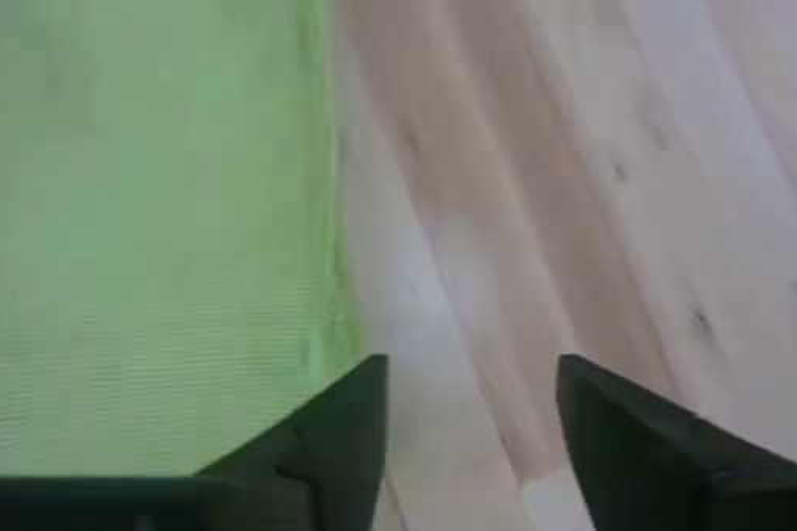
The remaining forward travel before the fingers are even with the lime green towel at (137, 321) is 6.5 cm.
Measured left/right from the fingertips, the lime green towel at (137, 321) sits 11.1 cm to the left.
